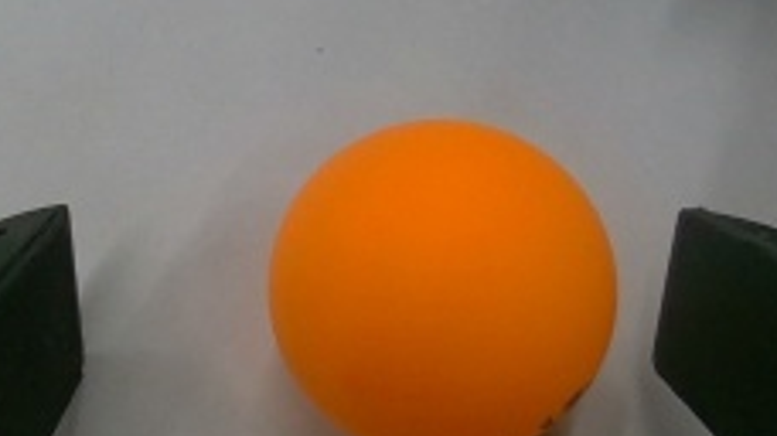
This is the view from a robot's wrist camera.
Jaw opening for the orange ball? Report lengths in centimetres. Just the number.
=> 3.6
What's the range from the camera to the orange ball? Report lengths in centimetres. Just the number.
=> 7.2
